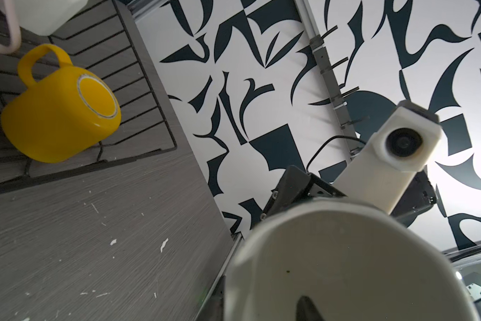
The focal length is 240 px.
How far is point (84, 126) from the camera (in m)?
0.27
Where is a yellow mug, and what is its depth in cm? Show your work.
Location: (65, 113)
Endpoints: (22, 153), (87, 70)
Span in pixels = √((87 - 22)² + (153 - 70)²) = 105 px
Actual span ≈ 11.7 cm
Distance = focal length × actual span / span in pixels = 240 × 11.7 / 105 = 26.7 cm
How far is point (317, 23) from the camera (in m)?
0.65
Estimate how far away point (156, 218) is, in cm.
48.4
